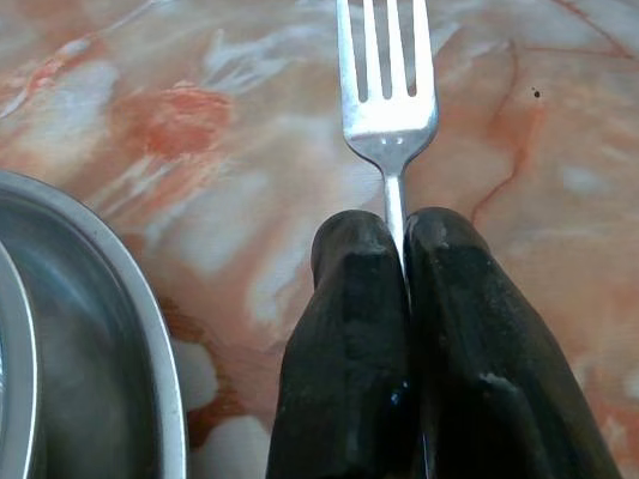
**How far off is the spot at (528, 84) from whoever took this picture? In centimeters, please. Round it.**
18 cm

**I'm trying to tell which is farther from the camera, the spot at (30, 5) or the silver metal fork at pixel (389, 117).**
The spot at (30, 5)

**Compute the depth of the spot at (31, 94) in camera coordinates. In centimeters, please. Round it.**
22 cm

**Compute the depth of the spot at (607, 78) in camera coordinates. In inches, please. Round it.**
7 in

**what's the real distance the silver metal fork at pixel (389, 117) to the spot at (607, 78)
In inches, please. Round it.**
4 in

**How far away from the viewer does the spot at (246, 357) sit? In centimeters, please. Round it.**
14 cm

